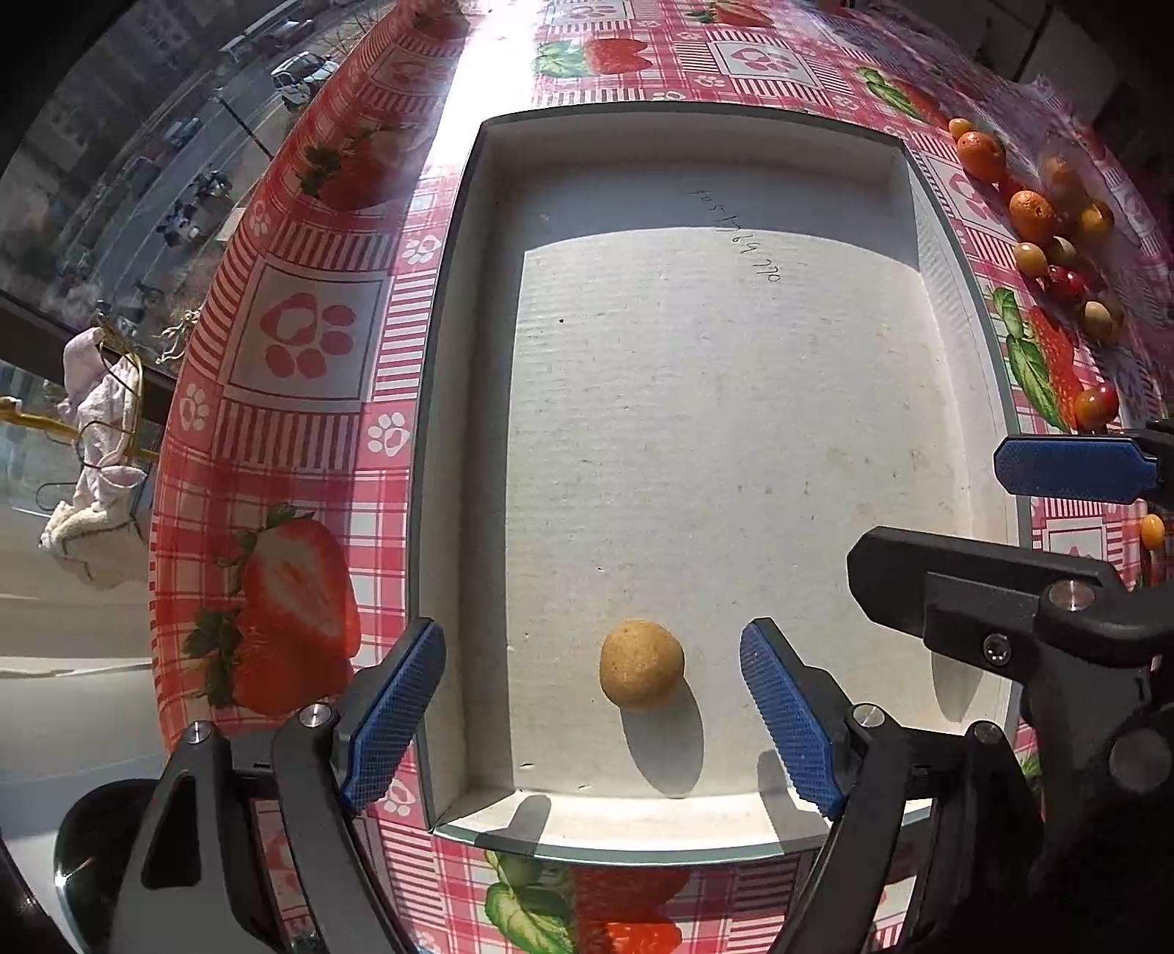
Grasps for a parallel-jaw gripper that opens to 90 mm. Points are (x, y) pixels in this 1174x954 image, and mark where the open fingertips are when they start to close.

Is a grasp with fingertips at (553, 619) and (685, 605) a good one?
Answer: No

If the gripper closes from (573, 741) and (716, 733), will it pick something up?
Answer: No

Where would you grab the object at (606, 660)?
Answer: [[567, 660], [715, 652]]

